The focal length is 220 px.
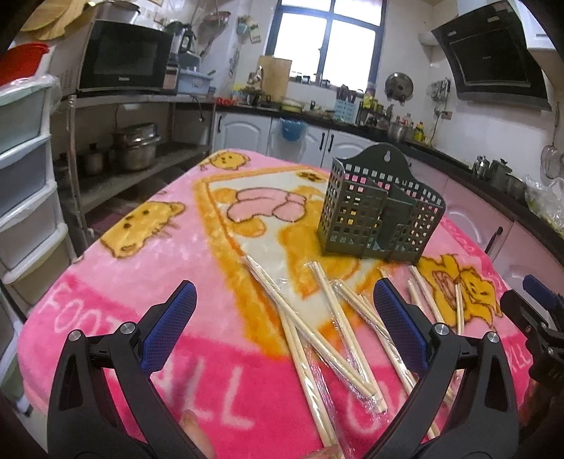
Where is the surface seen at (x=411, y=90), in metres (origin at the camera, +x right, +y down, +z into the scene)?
(1.254, -1.289, 1.513)

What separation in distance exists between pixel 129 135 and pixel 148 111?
0.590 meters

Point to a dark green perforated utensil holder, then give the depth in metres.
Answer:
(377,212), 0.265 metres

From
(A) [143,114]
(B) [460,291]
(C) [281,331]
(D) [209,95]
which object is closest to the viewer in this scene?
(C) [281,331]

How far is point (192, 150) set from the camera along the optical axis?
4.189 ft

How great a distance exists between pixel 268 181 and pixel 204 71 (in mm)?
1635

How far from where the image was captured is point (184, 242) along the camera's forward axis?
0.261m

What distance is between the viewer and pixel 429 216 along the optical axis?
0.872 ft

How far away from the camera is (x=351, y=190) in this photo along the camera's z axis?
0.831 feet

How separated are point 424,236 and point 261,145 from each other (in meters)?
1.395

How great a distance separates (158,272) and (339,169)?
25.0cm

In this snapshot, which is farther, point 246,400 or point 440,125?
point 440,125

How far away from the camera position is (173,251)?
0.793ft

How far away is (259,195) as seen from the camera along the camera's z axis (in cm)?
43.1

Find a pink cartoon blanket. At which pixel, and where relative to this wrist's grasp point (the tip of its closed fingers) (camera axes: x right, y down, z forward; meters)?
[141, 282], offset (-0.145, 0.026, 0.056)

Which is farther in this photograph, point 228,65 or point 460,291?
point 228,65

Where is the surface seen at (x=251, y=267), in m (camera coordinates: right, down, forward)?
(-0.033, 0.047, 0.235)

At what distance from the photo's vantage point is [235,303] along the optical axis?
197 mm

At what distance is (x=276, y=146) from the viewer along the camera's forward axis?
1488 millimetres
